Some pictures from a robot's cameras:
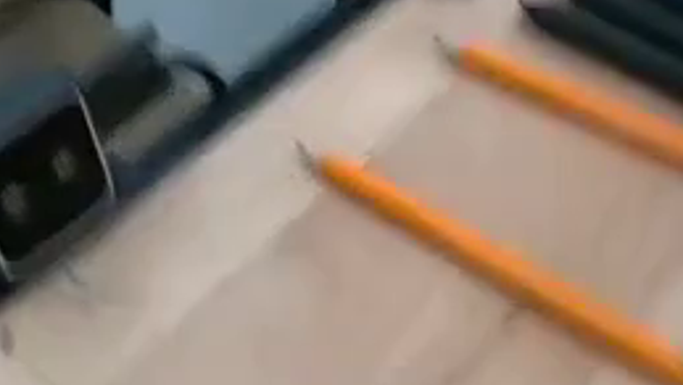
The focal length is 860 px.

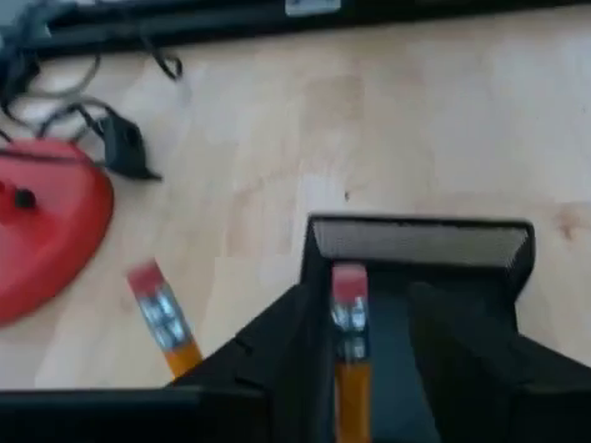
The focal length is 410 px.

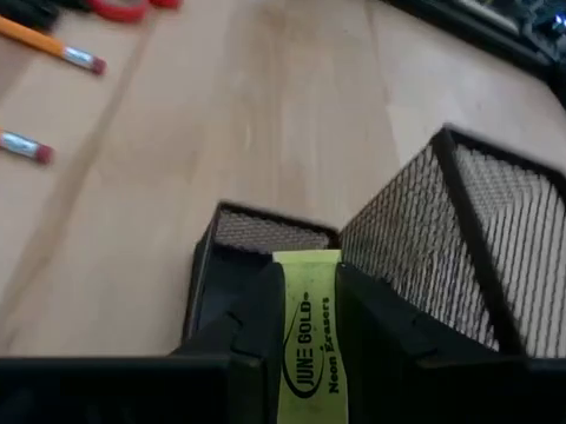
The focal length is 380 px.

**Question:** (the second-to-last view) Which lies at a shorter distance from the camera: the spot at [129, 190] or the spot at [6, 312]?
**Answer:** the spot at [6, 312]

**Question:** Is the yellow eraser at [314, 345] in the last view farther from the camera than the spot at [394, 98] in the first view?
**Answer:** no

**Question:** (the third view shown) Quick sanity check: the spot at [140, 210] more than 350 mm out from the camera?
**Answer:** no

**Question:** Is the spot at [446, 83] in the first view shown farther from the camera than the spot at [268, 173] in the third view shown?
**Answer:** yes

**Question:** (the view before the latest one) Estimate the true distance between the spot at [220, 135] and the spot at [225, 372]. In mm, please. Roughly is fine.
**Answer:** 273 mm

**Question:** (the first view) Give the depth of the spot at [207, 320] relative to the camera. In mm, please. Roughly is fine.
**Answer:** 222 mm

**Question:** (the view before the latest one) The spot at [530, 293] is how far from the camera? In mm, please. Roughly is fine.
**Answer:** 204 mm

